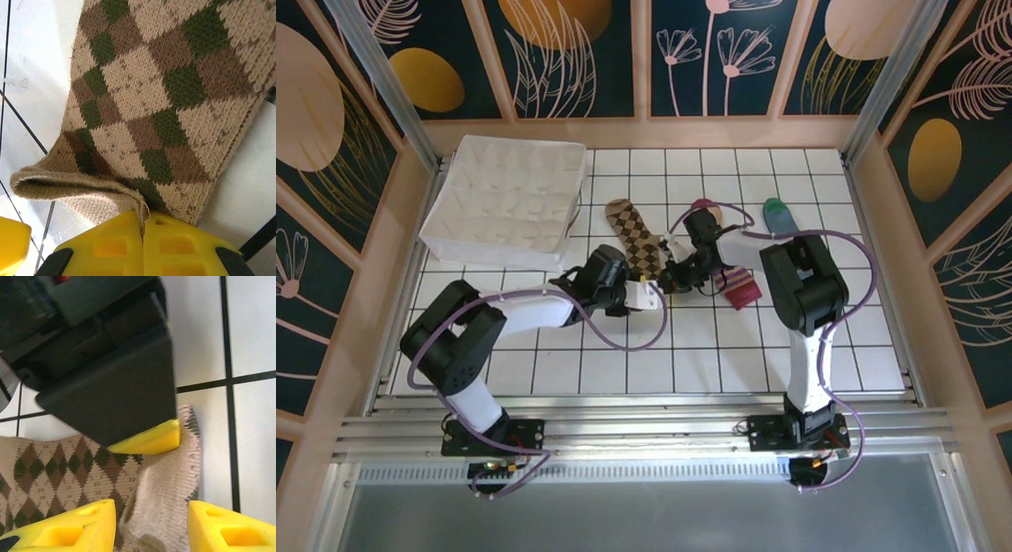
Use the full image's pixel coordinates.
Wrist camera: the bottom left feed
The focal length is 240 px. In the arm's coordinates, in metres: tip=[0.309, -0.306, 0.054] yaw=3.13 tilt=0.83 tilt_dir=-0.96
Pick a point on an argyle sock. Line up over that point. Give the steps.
Argyle sock: pixel (45, 466)
Where the gripper would land: (192, 501)
Gap right in the picture ≈ -0.122 m
Gap up in the picture ≈ 0.019 m
Picture right, in the arm's axes = (cos(yaw), sin(yaw)) = (cos(3.13), sin(3.13)) = (-1.000, 0.012)
Picture up, in the arm's axes = (-sin(yaw), cos(yaw)) = (-0.012, -1.000)
Move = gap right * picture right + gap up * picture up = -0.122 * (-1.000, 0.012) + 0.019 * (-0.012, -1.000) = (0.122, -0.020) m
New position = tip + move = (0.309, -0.306) + (0.122, -0.020) = (0.431, -0.326) m
Distance to move = sqrt(0.122^2 + (-0.020)^2) = 0.124 m
Lined up to begin with (within 0.02 m)? 0.124 >= 0.02, so no
